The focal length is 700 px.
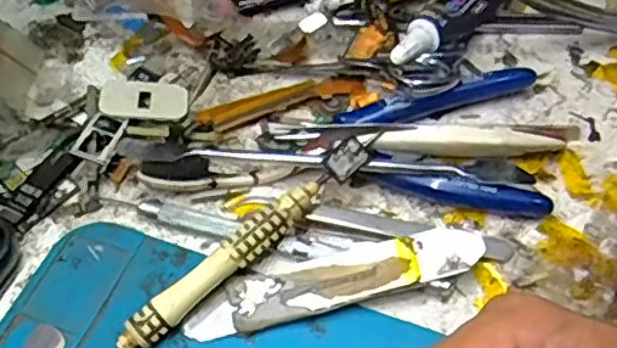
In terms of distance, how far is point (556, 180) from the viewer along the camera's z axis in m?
0.294

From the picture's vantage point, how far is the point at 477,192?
0.925 ft

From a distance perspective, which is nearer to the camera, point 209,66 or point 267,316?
point 267,316

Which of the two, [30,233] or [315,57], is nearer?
[30,233]

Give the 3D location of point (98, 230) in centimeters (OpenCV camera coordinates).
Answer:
(-8.7, 2.4, 29.8)

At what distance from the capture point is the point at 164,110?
329 millimetres

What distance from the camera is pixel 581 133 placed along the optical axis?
30.8cm

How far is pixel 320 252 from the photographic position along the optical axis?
277 mm

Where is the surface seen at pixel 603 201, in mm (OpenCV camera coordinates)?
(124, 12, 287)

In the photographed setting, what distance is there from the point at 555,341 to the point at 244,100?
0.634ft

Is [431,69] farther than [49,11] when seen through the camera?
No

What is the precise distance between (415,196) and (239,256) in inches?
3.10

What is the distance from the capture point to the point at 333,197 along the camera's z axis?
11.82 inches

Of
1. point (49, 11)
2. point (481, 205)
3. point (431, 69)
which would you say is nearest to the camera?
point (481, 205)

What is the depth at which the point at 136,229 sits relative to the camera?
11.72 inches

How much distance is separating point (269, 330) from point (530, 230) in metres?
0.113

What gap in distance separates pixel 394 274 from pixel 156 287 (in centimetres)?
9.4

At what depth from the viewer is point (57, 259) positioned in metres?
0.292

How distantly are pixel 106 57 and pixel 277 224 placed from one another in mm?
147

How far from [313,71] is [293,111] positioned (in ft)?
0.085

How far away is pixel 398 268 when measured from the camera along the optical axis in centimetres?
26.3

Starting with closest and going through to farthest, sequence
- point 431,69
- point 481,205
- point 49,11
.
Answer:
point 481,205, point 431,69, point 49,11

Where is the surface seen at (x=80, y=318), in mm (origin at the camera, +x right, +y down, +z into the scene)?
(-87, 55, 275)
